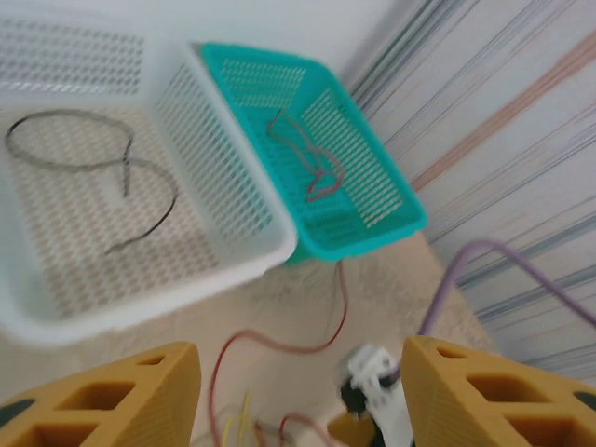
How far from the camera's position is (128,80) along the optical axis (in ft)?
1.58

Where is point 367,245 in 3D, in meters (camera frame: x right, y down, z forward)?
(0.091, 0.030, 0.450)

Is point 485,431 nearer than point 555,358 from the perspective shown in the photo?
Yes

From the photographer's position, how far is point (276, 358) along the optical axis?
42.4cm

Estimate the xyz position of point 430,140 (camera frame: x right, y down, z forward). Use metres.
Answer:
(0.283, -0.168, 0.751)

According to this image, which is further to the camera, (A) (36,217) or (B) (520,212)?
(B) (520,212)

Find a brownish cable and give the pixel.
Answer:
(313, 157)

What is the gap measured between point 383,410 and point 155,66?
47.8 cm

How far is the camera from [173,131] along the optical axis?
490 millimetres

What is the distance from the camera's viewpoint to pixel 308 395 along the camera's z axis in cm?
42.1

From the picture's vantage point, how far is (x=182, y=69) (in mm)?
469

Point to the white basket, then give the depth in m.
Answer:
(233,200), 0.437 m

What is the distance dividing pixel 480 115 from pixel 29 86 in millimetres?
703

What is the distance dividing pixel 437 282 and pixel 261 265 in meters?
0.44

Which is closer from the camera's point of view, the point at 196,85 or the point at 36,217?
the point at 36,217

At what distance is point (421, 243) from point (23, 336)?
0.64m

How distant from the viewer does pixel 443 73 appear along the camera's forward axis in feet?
2.31

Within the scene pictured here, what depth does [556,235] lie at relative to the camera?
2.034ft

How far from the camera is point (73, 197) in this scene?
39.0 centimetres

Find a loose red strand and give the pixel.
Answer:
(280, 345)
